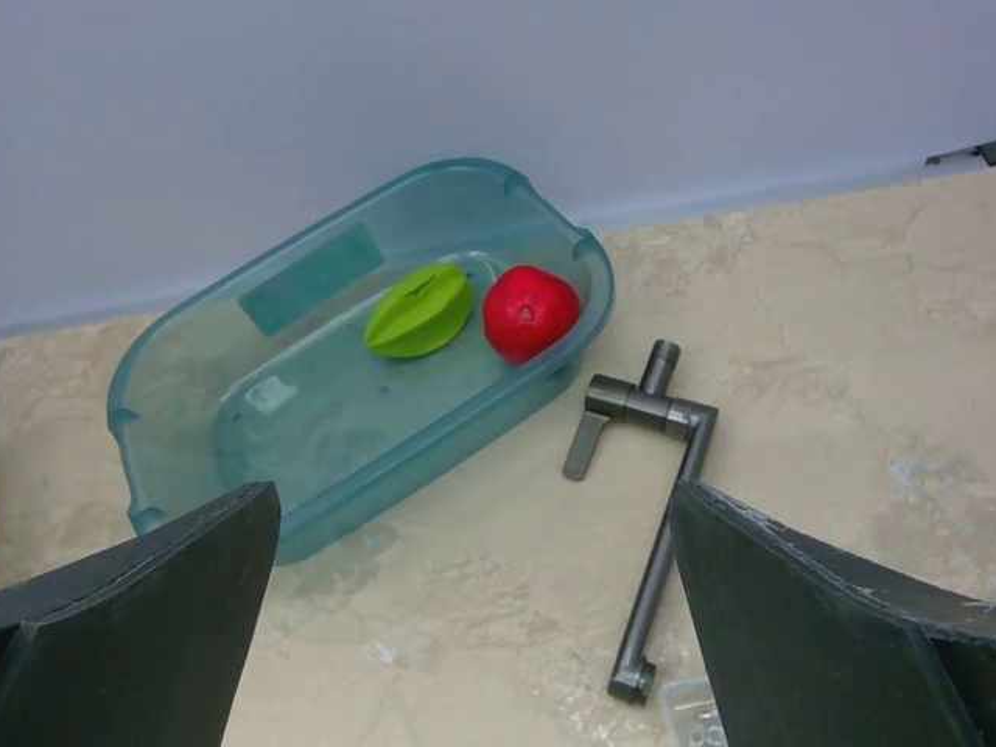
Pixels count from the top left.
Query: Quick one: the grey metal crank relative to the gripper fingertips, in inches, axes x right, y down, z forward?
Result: (3.9, 3.9, 9.4)
